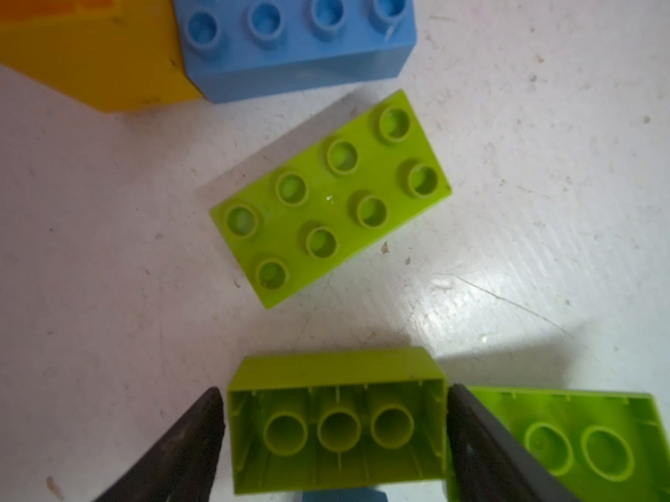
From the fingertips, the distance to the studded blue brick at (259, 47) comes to 10.4cm.
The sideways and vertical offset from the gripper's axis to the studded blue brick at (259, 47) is 1.8cm left and 9.8cm up.
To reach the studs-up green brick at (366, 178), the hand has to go right.
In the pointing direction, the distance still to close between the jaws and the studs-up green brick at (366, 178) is 1.8cm.
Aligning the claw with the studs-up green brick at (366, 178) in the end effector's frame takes 1.1cm right and 6.8cm up.
